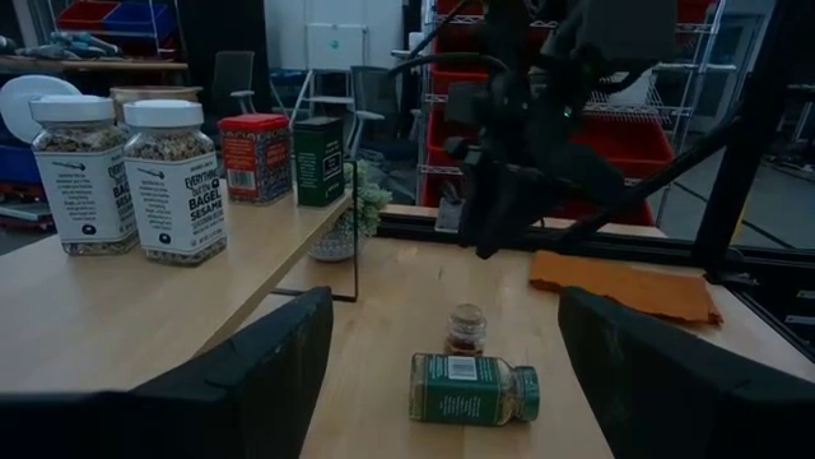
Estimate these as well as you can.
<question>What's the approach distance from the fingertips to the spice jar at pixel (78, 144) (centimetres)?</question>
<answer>17.3</answer>
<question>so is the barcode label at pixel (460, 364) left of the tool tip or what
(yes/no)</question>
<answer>No</answer>
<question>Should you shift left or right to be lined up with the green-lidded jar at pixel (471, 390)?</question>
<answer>right</answer>
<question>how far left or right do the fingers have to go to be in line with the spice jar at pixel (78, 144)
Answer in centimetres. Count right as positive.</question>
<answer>-22.8</answer>
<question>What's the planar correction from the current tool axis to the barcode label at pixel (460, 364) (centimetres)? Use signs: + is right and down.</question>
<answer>3.2, 17.2</answer>
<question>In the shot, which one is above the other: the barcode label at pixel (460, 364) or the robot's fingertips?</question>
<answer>The robot's fingertips</answer>
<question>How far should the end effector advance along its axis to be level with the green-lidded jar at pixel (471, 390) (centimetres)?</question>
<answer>17.3</answer>
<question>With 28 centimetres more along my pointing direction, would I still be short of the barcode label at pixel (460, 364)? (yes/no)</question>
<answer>No</answer>
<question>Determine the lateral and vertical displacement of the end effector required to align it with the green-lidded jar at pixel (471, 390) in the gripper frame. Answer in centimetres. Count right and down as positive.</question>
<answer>3.9, 17.8</answer>
